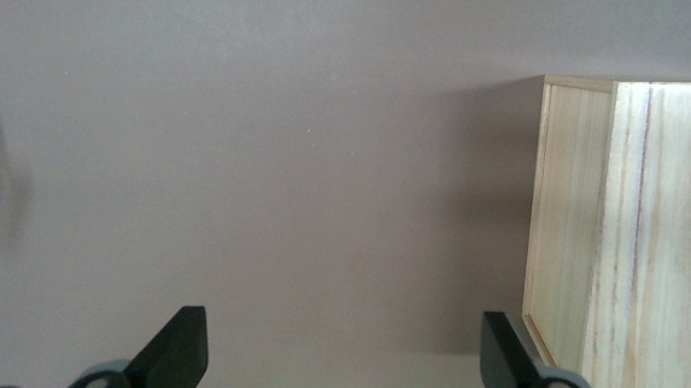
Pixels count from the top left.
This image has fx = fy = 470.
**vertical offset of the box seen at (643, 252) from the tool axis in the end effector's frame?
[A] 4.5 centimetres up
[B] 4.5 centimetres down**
B

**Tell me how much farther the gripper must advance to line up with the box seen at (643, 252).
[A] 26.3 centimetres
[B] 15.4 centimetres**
A

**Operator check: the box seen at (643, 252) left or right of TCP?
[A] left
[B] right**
B

